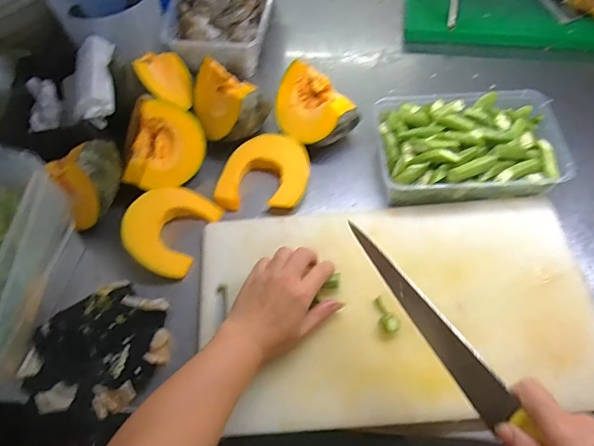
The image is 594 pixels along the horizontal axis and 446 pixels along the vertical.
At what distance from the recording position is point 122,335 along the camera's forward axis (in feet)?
1.709

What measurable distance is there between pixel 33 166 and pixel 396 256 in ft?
1.356

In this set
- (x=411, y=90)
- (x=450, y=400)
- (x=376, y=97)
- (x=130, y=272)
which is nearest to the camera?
(x=450, y=400)

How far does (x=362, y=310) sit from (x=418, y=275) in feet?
0.262

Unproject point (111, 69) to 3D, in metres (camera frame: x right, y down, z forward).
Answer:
(-0.253, -0.209, 0.613)

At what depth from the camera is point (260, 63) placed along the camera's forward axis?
2.409 ft

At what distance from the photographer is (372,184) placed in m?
0.610

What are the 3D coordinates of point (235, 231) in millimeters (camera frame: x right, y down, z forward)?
(-78, 11, 570)

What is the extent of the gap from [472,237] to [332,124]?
224 millimetres

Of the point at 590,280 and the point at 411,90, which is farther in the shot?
the point at 411,90

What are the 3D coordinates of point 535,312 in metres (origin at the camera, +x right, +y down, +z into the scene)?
(0.267, 0.101, 0.519)

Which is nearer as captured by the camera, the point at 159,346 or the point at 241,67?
the point at 159,346

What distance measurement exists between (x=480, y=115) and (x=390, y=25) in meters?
0.296

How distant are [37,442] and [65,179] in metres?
0.521

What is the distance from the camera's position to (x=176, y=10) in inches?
28.42

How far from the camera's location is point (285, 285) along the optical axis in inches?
18.69

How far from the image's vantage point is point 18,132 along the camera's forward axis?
1.987ft

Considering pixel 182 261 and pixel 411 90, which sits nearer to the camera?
pixel 182 261

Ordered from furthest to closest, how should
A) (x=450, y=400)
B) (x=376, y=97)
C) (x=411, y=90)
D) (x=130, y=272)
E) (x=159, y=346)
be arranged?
(x=411, y=90) > (x=376, y=97) > (x=130, y=272) > (x=159, y=346) > (x=450, y=400)

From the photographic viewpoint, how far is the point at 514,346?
0.499 m

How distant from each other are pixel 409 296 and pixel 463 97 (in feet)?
1.114

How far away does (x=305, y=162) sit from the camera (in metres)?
0.614

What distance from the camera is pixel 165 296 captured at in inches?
21.56
